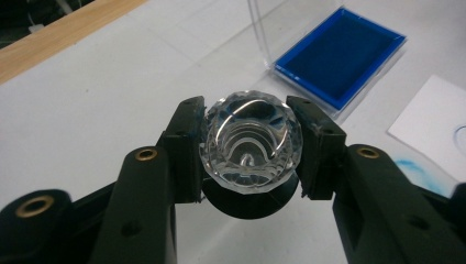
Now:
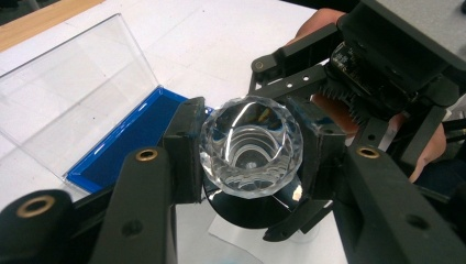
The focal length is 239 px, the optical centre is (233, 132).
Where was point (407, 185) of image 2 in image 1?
on the gripper
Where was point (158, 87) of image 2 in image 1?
[341, 8]
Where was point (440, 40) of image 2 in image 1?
out of view
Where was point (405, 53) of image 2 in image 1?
out of view
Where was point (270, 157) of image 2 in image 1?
moved
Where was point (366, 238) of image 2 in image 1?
on the gripper
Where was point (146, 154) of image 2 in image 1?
on the gripper
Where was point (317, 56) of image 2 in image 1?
out of view
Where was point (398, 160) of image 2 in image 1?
out of view
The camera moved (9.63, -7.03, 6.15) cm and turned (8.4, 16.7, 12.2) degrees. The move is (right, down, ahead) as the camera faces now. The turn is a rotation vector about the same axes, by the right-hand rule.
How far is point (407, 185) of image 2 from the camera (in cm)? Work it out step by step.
Match in image 1: it moves with the camera, so can't triangulate
Depth by eye ≈ 6.2 cm
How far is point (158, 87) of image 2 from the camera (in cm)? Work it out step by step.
Match in image 1: (341, 8)
Lens distortion: small
Without the rotation = (341, 8) rotated by (-8.4, -16.7, -12.2) degrees = (240, 46)
Disparity in x = 240 - 158 = 82 px
Pixels from centre = 240 - 233 = 7 px
Depth = (focal length × move right - pixels from centre × move ahead) / disparity = (239 × 9.63 - 7 × 6.15) / 82 = (2301.57 - 43.05) / 82 = 2258.52 / 82 = 27.5 cm
